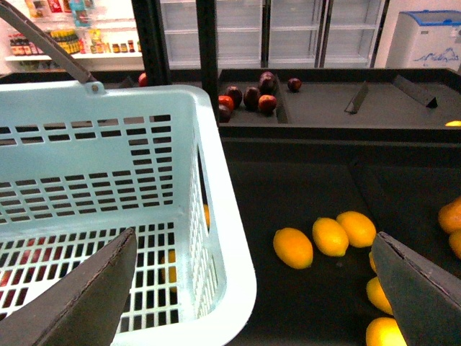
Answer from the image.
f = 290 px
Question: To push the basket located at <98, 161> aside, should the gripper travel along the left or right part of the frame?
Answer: Left.

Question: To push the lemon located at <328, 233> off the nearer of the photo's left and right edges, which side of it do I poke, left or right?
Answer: Left.

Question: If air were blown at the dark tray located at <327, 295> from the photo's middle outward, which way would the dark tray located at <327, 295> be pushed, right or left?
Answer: Right.

